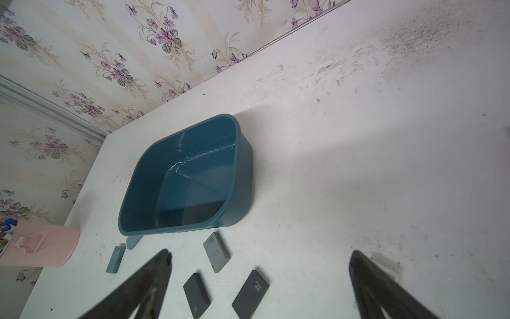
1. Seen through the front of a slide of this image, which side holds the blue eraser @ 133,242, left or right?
Left
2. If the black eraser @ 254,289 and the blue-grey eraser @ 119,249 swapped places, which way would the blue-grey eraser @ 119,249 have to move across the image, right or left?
Right
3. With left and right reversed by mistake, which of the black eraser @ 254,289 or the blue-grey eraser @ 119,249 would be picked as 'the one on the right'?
The blue-grey eraser
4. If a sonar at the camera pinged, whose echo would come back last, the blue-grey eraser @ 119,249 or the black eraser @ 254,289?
The blue-grey eraser
